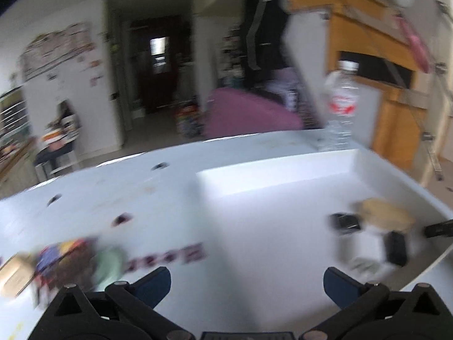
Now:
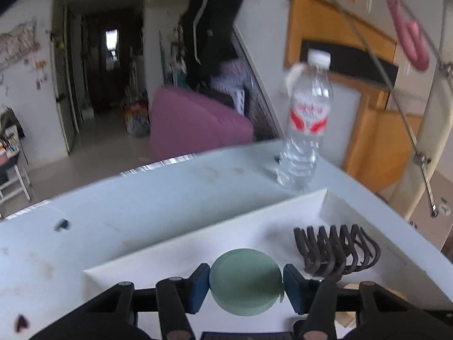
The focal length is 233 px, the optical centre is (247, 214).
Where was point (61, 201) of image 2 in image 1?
[154, 154]
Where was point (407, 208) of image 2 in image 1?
[421, 177]
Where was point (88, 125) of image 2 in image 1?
[137, 124]
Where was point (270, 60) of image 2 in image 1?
[314, 68]
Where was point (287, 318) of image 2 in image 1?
[328, 215]
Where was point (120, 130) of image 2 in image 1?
[170, 130]
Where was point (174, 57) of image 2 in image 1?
[226, 64]
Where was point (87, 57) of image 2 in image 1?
[136, 61]
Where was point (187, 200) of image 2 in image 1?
[258, 156]
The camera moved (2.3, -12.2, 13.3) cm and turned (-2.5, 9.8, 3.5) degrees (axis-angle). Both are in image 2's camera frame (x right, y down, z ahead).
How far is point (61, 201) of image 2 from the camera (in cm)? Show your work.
Match in image 1: (154, 154)
Lens distortion: too large to triangulate
Estimated depth ≈ 31.4 cm
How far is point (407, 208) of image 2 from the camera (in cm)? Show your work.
Match in image 1: (421, 177)
Lens distortion: too large to triangulate
Estimated depth ≈ 38.2 cm
